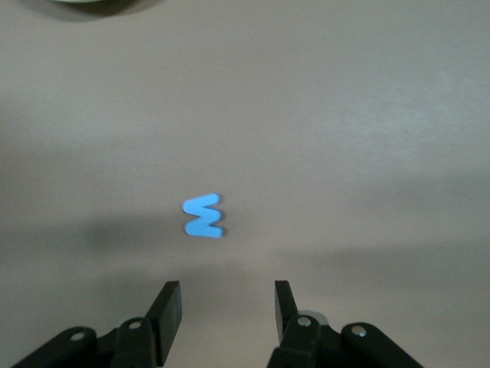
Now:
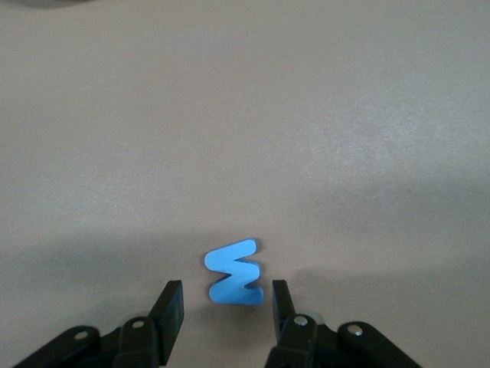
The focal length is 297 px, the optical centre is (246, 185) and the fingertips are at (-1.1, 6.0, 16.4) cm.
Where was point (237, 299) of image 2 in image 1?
[204, 233]
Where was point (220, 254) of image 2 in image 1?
[192, 202]
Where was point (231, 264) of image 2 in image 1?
[200, 209]
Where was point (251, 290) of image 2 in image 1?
[214, 228]
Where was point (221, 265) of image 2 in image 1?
[193, 209]
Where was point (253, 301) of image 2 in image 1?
[214, 235]
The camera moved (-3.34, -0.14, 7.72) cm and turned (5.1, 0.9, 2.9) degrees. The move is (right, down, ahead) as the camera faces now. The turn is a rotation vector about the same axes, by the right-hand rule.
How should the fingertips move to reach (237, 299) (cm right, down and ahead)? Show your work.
Same point in image 1: (204, 233)
Lens distortion: small
With the camera's turn undone = (204, 233) rotated by (-5.1, -0.9, -2.9) degrees = (202, 263)
Parallax in y = 263 - 299 = -36 px
Pixels from centre = 263 - 185 = 78 px
Depth = (focal length × move down - pixels from centre × move ahead) / parallax = (297 × (-0.14) - 78 × 7.72) / (-36) = (-41.58 - 602.16) / (-36) = -643.74 / (-36) = 17.9 cm
Right of the camera = (x - centre x) × depth / focal length = (237 - 246) × 17.9 / 297 = -0.5 cm
Down from the camera = (y - centre y) × depth / focal length = (299 - 185) × 17.9 / 297 = 6.9 cm
From the fingertips = (right, down, depth) - fingertips = (-0.5, 6.9, 17.9) - (-1.1, 6.0, 16.4) = (0.6, 0.9, 1.5) cm
Between the fingers? maybe
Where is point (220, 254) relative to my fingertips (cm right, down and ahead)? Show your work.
Same point in image 1: (192, 202)
Lens distortion: small
With the camera's turn undone = (192, 202) rotated by (-5.1, -0.9, -2.9) degrees = (188, 232)
Parallax in x = 188 - 220 = -32 px
Pixels from centre = 188 - 246 = -58 px
Depth = (focal length × move right - pixels from centre × move ahead) / parallax = (297 × (-3.34) - (-58) × 7.72) / (-32) = (-991.98 - (-447.76)) / (-32) = -544.22 / (-32) = 17.0 cm
Right of the camera = (x - centre x) × depth / focal length = (220 - 246) × 17.0 / 297 = -1.5 cm
Down from the camera = (y - centre y) × depth / focal length = (254 - 185) × 17.0 / 297 = 3.9 cm
From the fingertips = (right, down, depth) - fingertips = (-1.5, 3.9, 17.0) - (-1.1, 6.0, 16.4) = (-0.4, -2.1, 0.6) cm
Between the fingers? no
